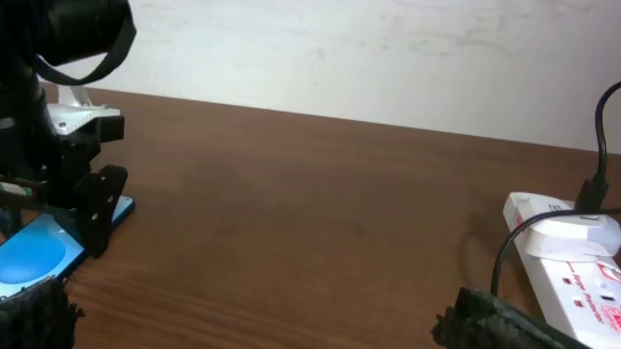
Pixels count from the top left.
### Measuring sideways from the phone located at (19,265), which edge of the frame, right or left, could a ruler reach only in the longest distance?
right

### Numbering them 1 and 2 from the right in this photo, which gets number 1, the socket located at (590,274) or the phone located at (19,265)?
the socket

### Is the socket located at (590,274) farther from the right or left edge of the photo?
left

